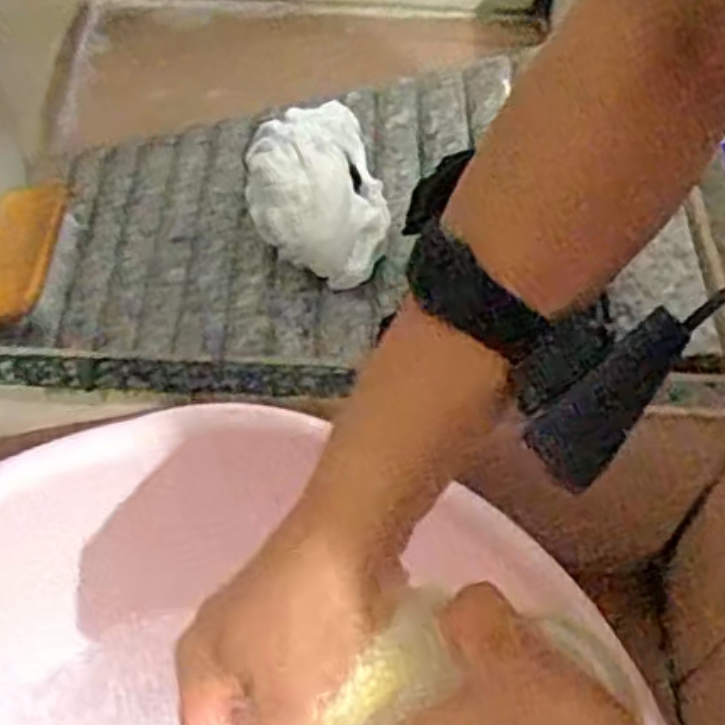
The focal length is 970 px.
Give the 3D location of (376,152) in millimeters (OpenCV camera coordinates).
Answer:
(10, -156, 713)

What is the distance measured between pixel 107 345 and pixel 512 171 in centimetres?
39.7

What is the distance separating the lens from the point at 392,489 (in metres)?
0.365

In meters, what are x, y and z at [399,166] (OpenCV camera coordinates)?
(0.027, -0.142, 0.694)

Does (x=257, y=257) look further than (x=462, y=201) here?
Yes

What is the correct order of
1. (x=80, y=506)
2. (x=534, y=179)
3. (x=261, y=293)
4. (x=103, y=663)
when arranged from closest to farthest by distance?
(x=534, y=179) < (x=80, y=506) < (x=103, y=663) < (x=261, y=293)

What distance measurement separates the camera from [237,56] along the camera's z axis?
3.173 feet

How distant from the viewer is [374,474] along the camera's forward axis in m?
0.362

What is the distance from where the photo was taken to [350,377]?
1.745ft

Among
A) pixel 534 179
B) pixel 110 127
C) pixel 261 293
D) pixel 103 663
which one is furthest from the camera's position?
pixel 110 127

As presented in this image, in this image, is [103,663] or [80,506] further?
[103,663]

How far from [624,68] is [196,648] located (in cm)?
27.3

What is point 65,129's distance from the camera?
88.4 centimetres

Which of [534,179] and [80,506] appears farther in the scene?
[80,506]

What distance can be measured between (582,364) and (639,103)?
9.4 centimetres

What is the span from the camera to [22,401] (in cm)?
51.8

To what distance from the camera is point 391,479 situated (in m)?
0.363

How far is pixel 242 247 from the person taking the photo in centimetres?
69.3

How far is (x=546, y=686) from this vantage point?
33.3 cm

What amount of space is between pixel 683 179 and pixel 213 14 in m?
0.733

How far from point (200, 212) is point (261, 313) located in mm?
120

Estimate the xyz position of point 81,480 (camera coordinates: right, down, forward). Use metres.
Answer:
(-0.143, 0.060, 0.497)

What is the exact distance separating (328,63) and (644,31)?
70.5 centimetres
